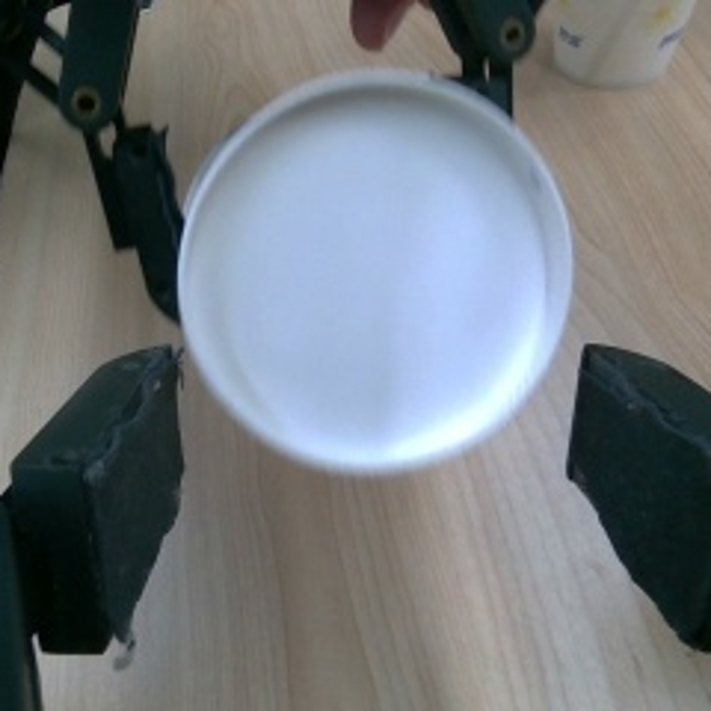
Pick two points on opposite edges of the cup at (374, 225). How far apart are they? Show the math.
Actual span ≈ 7.2 cm
Edges: (374, 72), (374, 472)
Span in pixels = 472 - 72 = 400 px
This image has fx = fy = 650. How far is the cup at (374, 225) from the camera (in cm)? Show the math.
Depth = focal length × actual span / span in pixels = 650 × 7.2 / 400 = 11.7 cm
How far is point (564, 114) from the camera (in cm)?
29.4
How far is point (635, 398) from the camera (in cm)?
8.2
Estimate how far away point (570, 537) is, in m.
0.188
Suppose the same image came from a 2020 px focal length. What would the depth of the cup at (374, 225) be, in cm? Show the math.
Depth = focal length × actual span / span in pixels = 2020 × 7.2 / 400 = 36.4 cm
